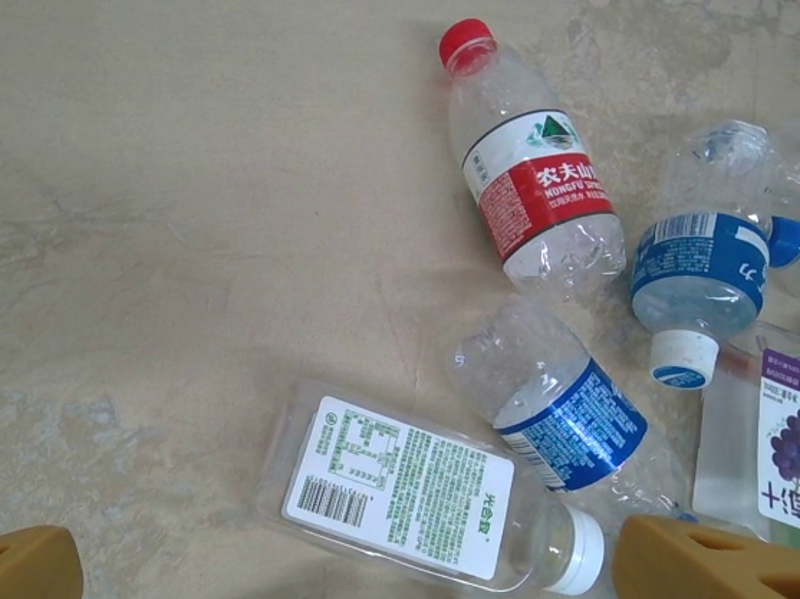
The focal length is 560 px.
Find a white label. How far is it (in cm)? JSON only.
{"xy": [401, 489], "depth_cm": 23.8}
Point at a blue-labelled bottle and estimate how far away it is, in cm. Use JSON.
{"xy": [701, 265], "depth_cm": 29.2}
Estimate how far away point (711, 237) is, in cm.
29.6
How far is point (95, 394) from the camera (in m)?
0.261
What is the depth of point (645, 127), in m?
0.394
